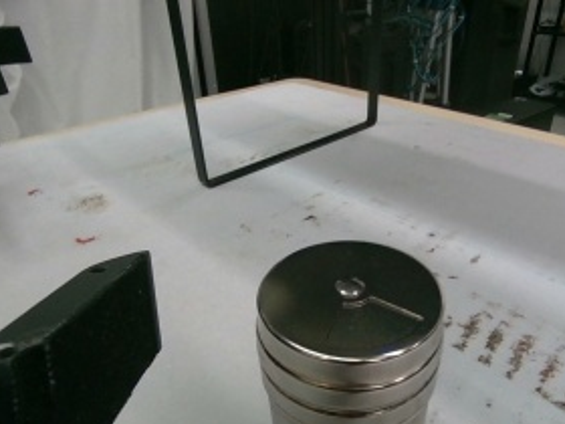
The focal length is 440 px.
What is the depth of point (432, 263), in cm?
23.8
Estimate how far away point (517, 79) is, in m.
2.945
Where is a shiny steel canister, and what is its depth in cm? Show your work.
Location: (350, 332)
Edge pixels: (261, 363), (436, 363)
Size in the image = 436 - 261 = 175 px
Real size ~ 3.6 cm
Distance from the camera = focal length * real size / size in the image = 440 * 3.6 / 175 = 9.1 cm
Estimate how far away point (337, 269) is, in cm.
10.0
